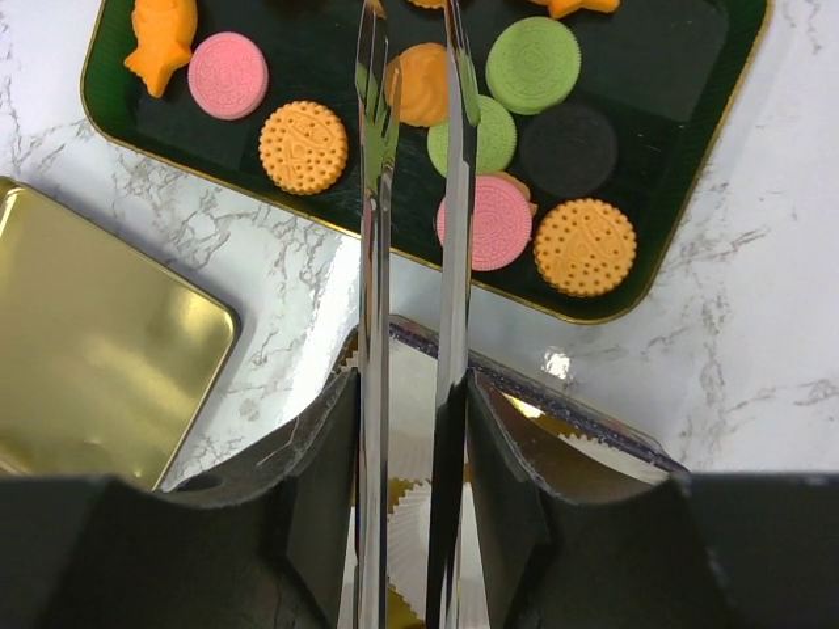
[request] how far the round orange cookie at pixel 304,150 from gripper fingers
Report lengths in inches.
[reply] My estimate: 6.6 inches.
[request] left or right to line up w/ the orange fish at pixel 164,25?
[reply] I'd say left.
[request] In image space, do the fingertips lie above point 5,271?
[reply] No.
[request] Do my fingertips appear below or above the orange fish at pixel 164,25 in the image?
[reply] In the image, the fingertips are below the orange fish at pixel 164,25.
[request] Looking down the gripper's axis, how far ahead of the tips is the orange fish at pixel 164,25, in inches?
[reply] 8.3 inches ahead.
